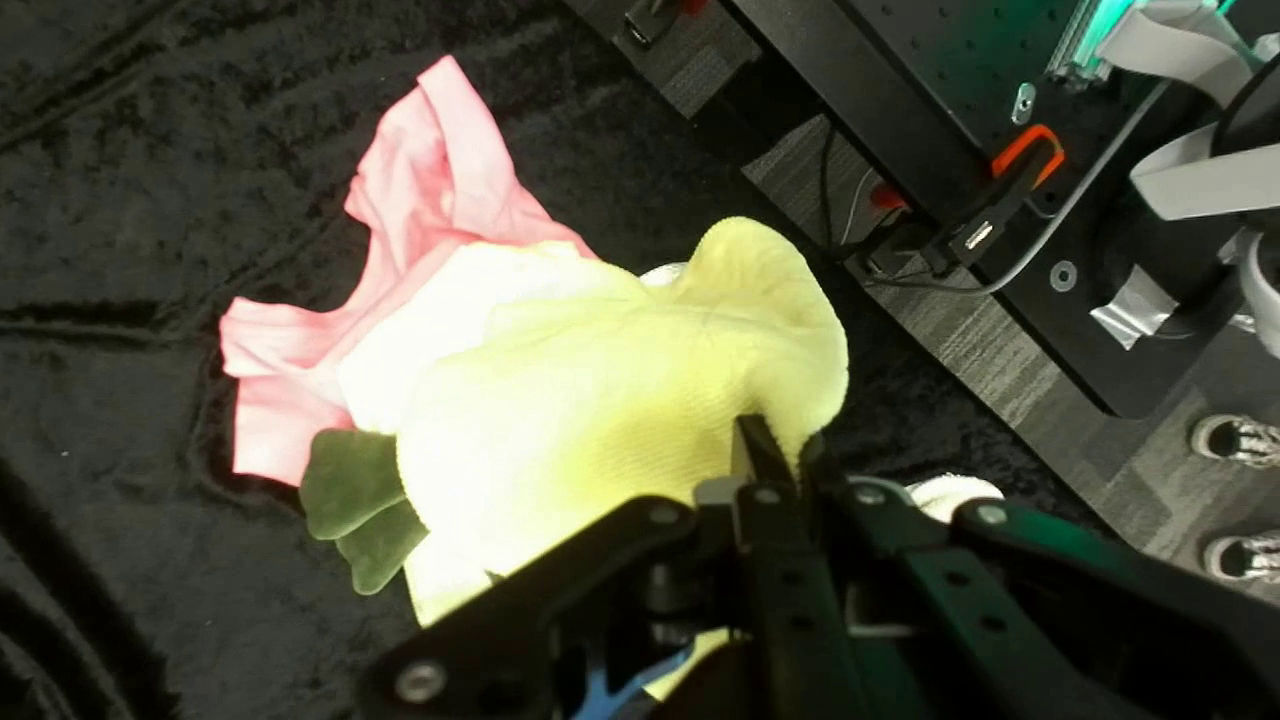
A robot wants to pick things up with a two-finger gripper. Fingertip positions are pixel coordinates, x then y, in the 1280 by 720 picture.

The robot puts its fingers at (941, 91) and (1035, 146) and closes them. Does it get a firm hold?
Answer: No

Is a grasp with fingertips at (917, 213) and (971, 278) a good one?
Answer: Yes

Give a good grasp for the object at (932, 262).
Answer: [[927, 188], [1010, 237]]

